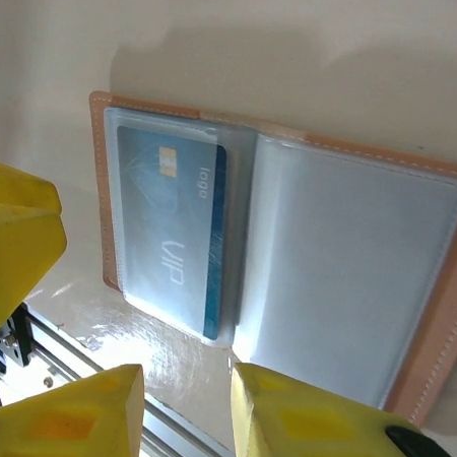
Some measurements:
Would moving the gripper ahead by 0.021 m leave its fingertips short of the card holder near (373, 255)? yep
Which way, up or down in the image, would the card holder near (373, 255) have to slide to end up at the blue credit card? up
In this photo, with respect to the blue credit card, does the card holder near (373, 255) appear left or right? right
